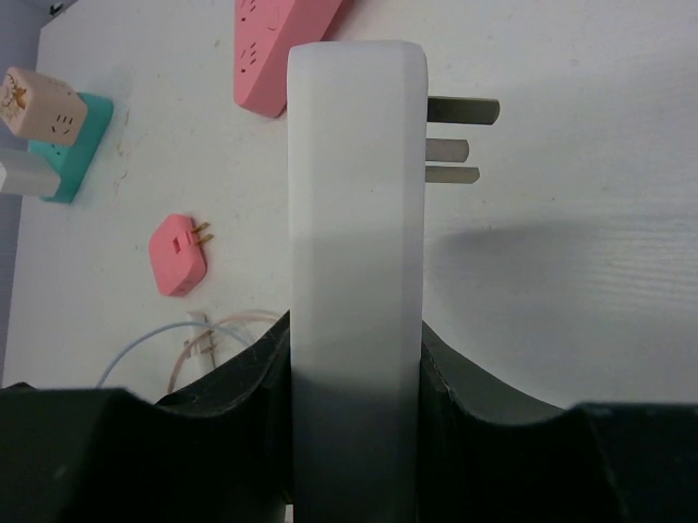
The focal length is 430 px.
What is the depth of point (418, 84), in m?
0.093
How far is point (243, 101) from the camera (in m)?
0.310
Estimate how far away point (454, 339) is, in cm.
23.6
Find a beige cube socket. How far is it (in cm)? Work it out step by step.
Location: (41, 109)
Edges: (32, 138), (50, 77)
Apparent size = √((50 − 32)² + (138 − 77)²) = 64 px
True size ≈ 6.7 cm
Distance = focal length × true size / apparent size = 430 × 6.7 / 64 = 45.0 cm
